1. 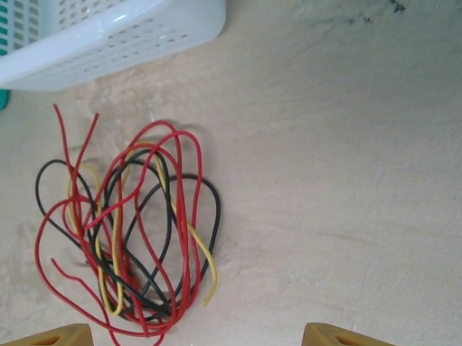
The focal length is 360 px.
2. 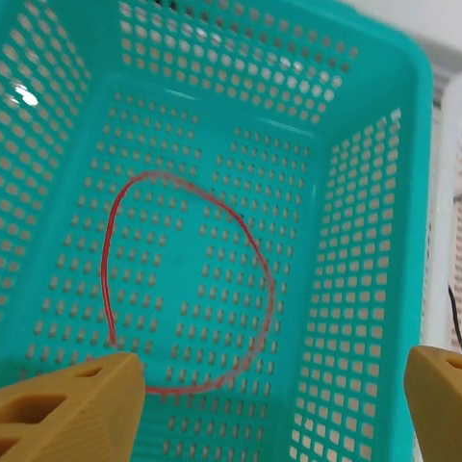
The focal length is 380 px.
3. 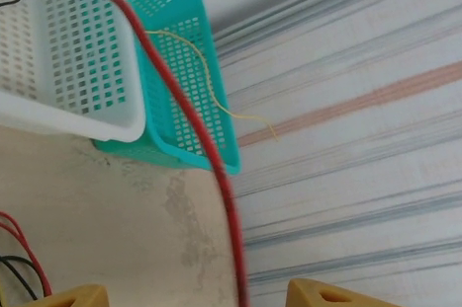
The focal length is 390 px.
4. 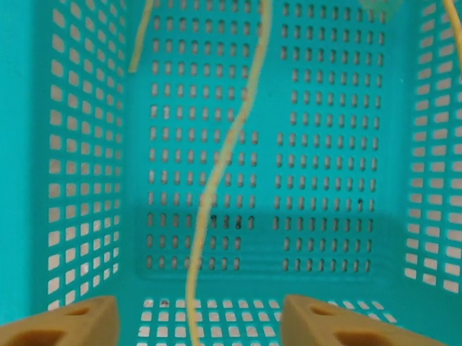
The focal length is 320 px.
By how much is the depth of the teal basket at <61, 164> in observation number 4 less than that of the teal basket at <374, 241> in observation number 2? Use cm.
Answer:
10.0 cm
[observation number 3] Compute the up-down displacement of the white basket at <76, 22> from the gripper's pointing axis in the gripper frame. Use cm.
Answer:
up by 2.0 cm
